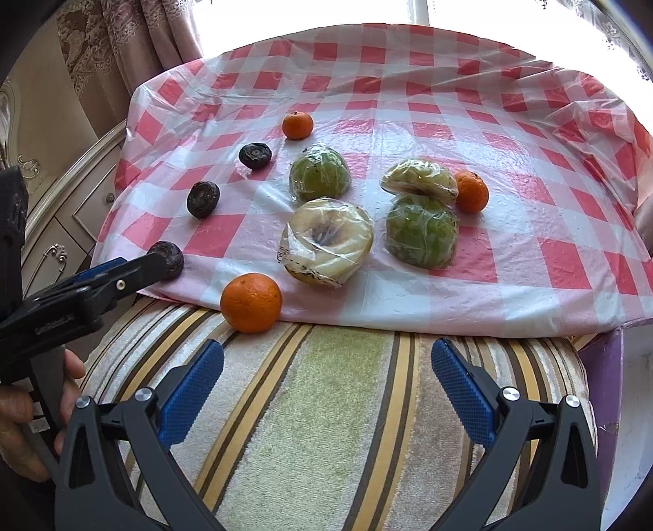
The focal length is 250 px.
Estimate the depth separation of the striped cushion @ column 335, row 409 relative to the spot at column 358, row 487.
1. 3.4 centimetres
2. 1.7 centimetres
1
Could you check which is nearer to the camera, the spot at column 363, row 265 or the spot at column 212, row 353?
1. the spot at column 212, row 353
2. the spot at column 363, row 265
1
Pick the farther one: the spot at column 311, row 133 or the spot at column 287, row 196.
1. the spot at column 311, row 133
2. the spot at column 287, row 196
1
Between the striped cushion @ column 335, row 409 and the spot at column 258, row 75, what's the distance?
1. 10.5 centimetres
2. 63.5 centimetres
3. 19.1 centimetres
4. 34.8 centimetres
2
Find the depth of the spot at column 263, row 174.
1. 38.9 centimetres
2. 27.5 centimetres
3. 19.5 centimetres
2
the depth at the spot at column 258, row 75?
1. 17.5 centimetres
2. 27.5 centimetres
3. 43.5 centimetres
3
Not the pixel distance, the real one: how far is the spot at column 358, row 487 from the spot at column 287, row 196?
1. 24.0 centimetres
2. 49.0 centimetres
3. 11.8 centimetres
1
